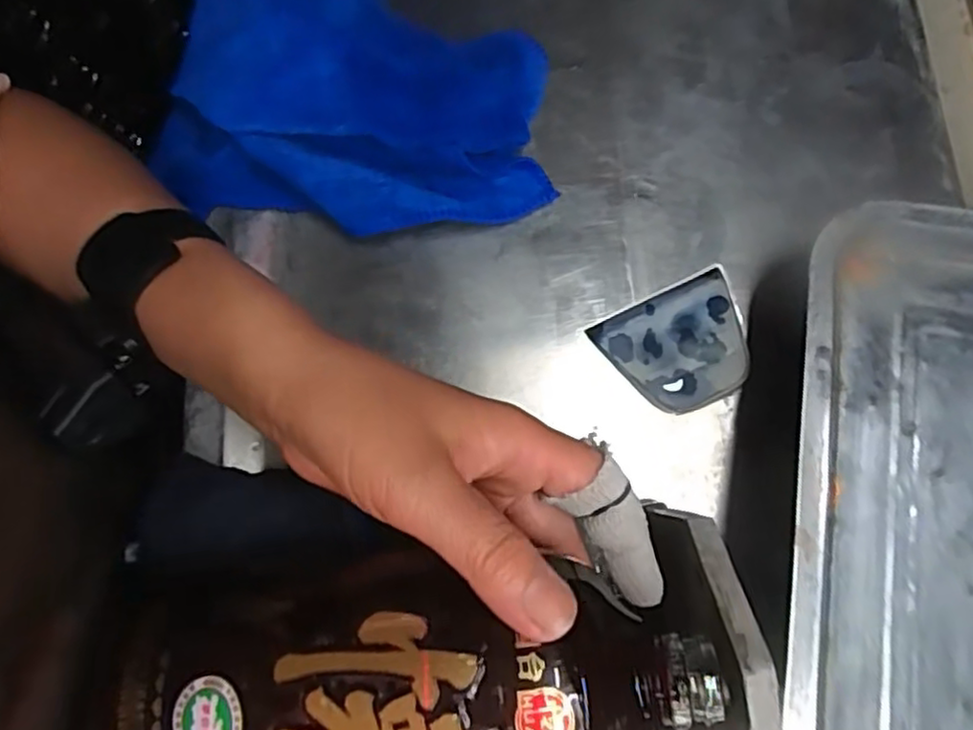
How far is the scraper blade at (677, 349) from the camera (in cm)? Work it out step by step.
Edges: (590, 341), (725, 274)
True span ≈ 7.9 cm
Span in pixels = √((725 − 590)² + (341 − 274)²) = 151 px
Focal length ≈ 660 px
Depth = focal length × true span / span in pixels = 660 × 7.9 / 151 = 34.5 cm
